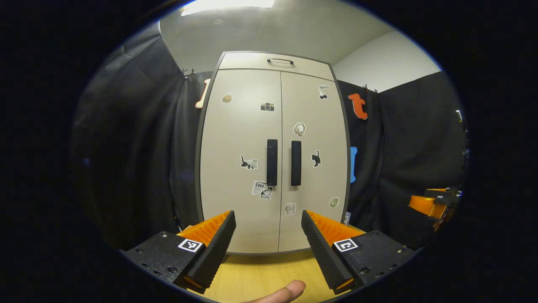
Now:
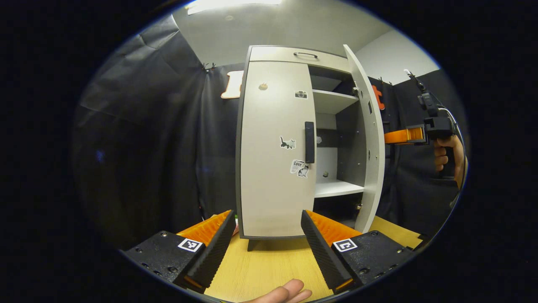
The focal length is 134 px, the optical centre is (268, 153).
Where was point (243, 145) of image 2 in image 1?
[203, 163]
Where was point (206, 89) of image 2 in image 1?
[182, 97]
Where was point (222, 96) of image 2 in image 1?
[196, 105]
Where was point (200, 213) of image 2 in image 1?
[176, 223]
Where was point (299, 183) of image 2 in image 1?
[264, 204]
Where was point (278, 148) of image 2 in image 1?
[238, 168]
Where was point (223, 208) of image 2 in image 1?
[198, 220]
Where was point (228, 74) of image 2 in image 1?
[205, 81]
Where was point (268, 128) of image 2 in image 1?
[228, 145]
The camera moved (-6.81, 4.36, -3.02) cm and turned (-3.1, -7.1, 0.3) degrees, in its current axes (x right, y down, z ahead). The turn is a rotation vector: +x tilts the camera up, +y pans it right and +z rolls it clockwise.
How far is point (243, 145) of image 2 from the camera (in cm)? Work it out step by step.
In image 1: (203, 163)
Lens distortion: too large to triangulate
Depth by eye ≈ 41.6 cm
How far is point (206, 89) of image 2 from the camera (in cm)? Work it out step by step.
In image 1: (182, 97)
Lens distortion: too large to triangulate
Depth by eye ≈ 86.7 cm
